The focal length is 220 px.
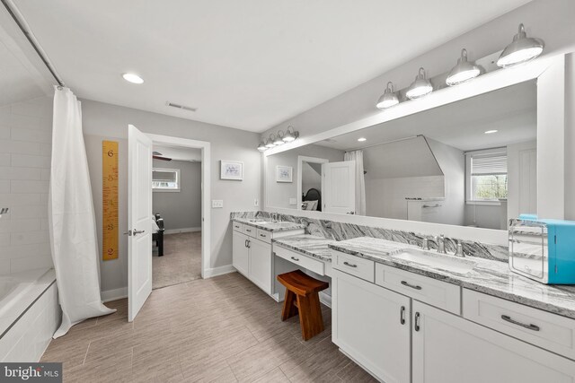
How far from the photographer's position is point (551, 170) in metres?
1.16

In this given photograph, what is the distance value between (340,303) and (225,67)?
222cm

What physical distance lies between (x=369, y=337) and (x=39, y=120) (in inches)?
149

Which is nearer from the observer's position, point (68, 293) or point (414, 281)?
point (414, 281)

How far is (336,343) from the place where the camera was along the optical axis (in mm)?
1708

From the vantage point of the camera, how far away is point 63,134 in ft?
7.04

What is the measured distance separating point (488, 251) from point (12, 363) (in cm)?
309

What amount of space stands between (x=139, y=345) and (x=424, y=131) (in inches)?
120

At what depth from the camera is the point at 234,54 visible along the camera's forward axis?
5.70 ft

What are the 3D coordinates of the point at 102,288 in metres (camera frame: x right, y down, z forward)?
(-2.27, 1.19, 2.65)

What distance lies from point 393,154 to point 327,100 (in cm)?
105

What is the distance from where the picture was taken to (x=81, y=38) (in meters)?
1.55

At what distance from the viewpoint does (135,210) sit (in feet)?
7.55

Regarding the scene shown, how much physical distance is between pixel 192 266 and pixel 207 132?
237 centimetres

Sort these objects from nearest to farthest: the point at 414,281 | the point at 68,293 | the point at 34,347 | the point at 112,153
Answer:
1. the point at 414,281
2. the point at 34,347
3. the point at 68,293
4. the point at 112,153

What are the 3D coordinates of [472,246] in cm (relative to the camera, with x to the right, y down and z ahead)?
(127, 38, 148)

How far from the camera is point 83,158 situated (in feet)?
7.50

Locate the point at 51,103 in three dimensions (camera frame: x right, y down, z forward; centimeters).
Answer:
(-259, -97, 236)

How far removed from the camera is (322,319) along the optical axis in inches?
82.0

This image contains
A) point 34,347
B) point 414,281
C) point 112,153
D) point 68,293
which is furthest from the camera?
point 112,153

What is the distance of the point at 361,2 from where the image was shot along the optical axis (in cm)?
126

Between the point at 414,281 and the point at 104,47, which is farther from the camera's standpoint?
the point at 104,47
